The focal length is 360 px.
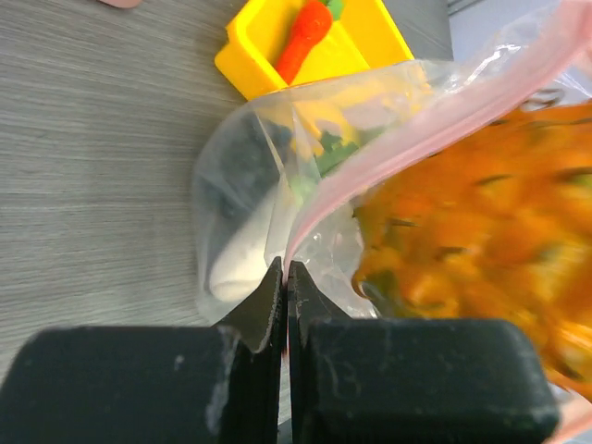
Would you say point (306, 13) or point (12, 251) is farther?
point (306, 13)

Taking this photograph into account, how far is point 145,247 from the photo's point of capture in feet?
0.950

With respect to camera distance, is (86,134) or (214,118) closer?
(86,134)

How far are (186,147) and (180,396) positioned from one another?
1.042 feet

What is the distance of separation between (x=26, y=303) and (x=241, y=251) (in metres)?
0.167

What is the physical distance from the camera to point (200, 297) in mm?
317

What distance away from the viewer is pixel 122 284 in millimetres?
274

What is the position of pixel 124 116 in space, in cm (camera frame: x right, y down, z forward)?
(-13.8, -8.6, 28.8)

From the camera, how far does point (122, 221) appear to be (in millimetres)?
279

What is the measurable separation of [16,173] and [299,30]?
1.005 ft

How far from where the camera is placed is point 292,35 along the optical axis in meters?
0.400

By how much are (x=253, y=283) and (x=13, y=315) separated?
184 mm

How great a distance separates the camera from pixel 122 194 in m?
0.281

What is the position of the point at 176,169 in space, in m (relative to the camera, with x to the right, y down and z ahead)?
(-0.105, -0.047, 0.315)

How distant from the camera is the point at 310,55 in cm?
44.8

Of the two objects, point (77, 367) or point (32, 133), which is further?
point (32, 133)

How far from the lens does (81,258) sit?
25.7cm

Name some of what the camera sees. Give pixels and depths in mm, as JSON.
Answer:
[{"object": "white radish", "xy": [236, 264], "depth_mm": 339}, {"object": "orange carrot", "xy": [310, 38], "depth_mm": 401}]
